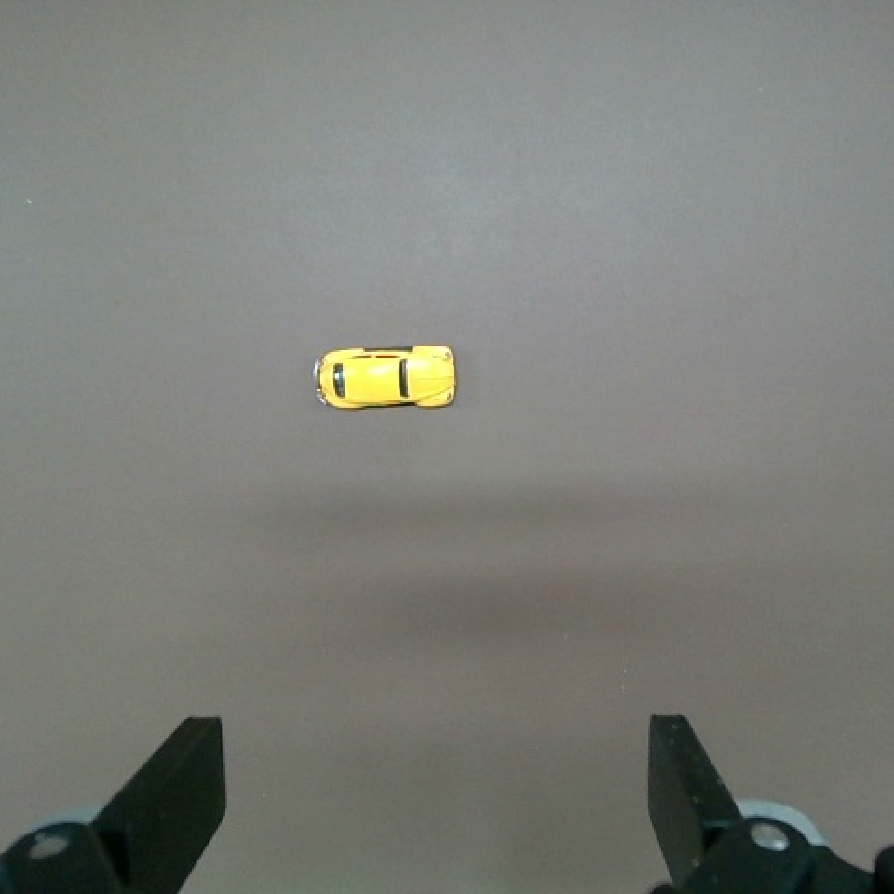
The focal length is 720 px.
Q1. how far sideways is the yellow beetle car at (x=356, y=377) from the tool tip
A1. left: 8.8cm

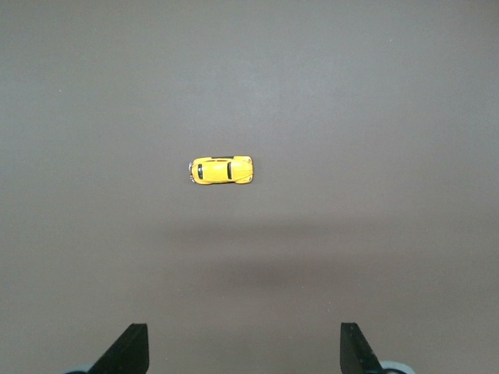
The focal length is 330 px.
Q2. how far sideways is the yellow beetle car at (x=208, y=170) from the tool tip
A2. left: 8.8cm

